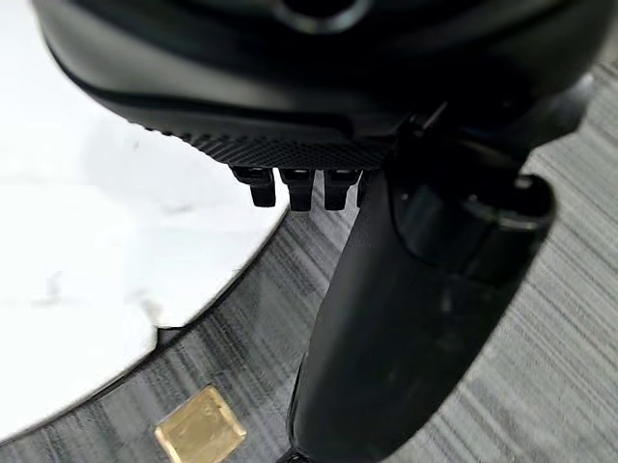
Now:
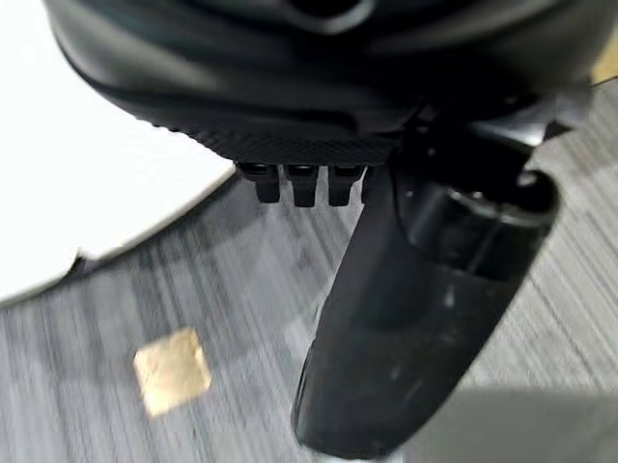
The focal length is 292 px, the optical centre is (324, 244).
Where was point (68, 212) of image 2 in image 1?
[82, 321]
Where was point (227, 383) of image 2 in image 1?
[262, 430]
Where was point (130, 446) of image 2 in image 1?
out of view
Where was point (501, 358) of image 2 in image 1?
[510, 330]
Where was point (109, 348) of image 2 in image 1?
[125, 430]
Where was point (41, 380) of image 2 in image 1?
out of view
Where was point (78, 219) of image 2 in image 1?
[98, 326]
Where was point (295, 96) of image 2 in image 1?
on the gripper
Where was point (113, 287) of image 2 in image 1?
hidden
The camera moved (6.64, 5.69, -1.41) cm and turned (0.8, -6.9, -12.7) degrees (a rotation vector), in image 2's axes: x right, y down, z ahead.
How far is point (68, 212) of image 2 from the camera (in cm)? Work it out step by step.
Match in image 1: (82, 321)
Lens distortion: small
Corrected for the turn = (82, 321) rotated by (-0.8, 6.9, 12.7) degrees = (125, 272)
Shift in y = 272 - 212 = 60 px
Pixels from centre = 272 - 244 = 28 px
Depth = (focal length * move down - pixels from centre * move ahead) / shift = (292 * 5.69 - 28 * (-1.41)) / 60 = (1661.48 - (-39.48)) / 60 = 1700.96 / 60 = 28.3 cm
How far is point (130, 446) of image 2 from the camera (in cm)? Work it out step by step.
Match in image 1: out of view, so can't triangulate
Depth by eye ~ 53.1 cm
